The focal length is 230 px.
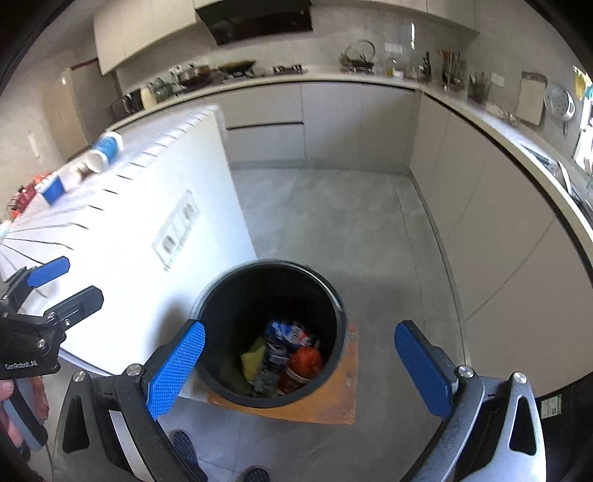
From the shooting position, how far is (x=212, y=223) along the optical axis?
622mm

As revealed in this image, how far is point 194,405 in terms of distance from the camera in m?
0.700

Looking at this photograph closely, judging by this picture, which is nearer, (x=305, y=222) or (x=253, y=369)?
(x=253, y=369)

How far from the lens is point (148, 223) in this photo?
14.01 inches

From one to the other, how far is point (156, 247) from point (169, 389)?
0.403m

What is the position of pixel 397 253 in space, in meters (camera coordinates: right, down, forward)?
(0.520, -0.004, 1.126)

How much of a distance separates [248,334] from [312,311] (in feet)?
0.547

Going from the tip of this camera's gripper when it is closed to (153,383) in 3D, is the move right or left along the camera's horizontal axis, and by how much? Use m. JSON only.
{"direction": "left", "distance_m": 0.051}

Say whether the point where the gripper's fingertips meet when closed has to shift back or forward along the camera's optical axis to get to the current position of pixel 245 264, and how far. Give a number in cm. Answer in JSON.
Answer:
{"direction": "forward", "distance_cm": 22.4}

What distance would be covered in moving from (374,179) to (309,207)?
0.595m

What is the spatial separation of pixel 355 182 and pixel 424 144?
0.588m

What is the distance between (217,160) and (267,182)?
1.079 meters

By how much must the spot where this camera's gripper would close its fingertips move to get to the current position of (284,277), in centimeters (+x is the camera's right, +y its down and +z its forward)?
(-2.4, 0.0, 23.2)

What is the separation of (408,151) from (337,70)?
838mm

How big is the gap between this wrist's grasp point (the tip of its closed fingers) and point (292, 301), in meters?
0.277

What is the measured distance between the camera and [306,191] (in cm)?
153.2

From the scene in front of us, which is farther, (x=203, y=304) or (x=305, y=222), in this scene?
(x=305, y=222)

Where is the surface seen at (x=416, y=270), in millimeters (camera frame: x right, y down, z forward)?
(598, 79, 1052)

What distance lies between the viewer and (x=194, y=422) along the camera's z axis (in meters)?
0.652

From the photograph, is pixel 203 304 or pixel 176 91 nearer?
pixel 203 304

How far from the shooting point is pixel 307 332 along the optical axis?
0.409m

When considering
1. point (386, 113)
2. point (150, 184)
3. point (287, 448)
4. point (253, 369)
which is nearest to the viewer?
point (150, 184)

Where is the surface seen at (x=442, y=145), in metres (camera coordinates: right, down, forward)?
(0.782, -0.593, 0.954)

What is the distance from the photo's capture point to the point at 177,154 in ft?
1.332

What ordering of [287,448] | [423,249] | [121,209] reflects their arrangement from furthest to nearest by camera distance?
[423,249]
[287,448]
[121,209]

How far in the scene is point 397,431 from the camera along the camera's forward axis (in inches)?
23.31

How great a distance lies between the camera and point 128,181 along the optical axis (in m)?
0.278
